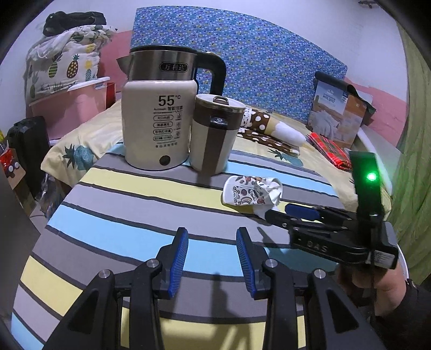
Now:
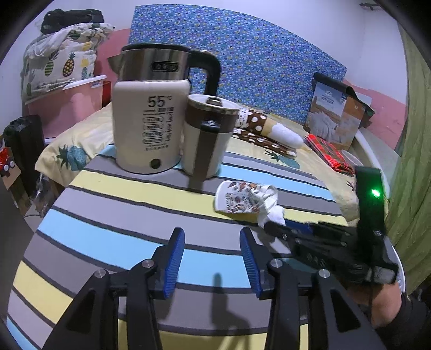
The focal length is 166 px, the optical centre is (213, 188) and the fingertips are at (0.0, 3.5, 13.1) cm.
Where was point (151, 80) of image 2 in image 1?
[161, 80]
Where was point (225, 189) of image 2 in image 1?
[232, 182]
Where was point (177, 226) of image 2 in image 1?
[181, 225]
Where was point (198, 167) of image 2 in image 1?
[206, 163]
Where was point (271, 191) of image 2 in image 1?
[275, 183]
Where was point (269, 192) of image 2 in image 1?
[273, 185]
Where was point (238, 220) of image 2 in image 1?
[244, 213]
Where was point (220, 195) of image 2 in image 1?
[227, 188]
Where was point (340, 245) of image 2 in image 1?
[341, 229]
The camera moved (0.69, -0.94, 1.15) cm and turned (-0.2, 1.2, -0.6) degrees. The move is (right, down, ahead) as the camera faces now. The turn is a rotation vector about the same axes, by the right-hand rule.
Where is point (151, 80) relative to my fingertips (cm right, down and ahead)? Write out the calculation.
Same point in image 1: (161, 80)
Lens distortion: too large to triangulate
Depth ≈ 18.8 cm
Right of the camera ≈ -8.8 cm
Down from the camera ≈ -15.5 cm
From the fingertips = (right, down, depth) - fingertips = (-8.8, -15.5, 18.8) - (0.0, 3.5, 13.1) = (-8.8, -19.0, 5.7) cm
Between the fingers? no
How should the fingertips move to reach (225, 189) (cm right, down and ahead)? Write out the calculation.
Same point in image 1: (232, 182)
Lens distortion: small
Corrected for the turn = (232, 182) rotated by (0.2, -1.2, 0.6) degrees = (229, 182)
Disparity in y = 182 - 189 = -7 px, too small to triangulate
Depth ≈ 24.3 cm
Right of the camera = (x - centre x) × depth / focal length = (225 - 213) × 24.3 / 166 = 1.8 cm
Down from the camera = (y - centre y) × depth / focal length = (189 - 188) × 24.3 / 166 = 0.1 cm
From the fingertips = (right, down, depth) - fingertips = (1.8, 0.1, 24.3) - (0.0, 3.5, 13.1) = (1.8, -3.4, 11.2) cm
Between the fingers? no
